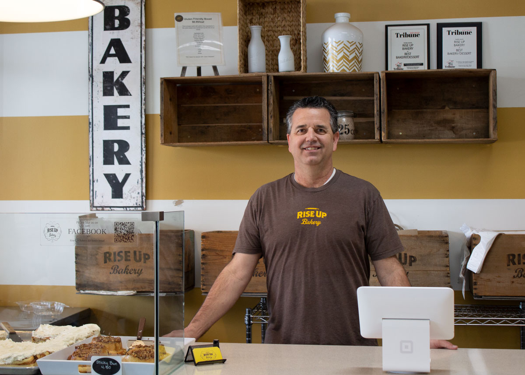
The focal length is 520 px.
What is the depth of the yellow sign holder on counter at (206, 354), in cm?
147.6
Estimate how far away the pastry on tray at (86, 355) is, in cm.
126.7
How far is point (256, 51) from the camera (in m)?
2.83
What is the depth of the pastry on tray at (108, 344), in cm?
128.3
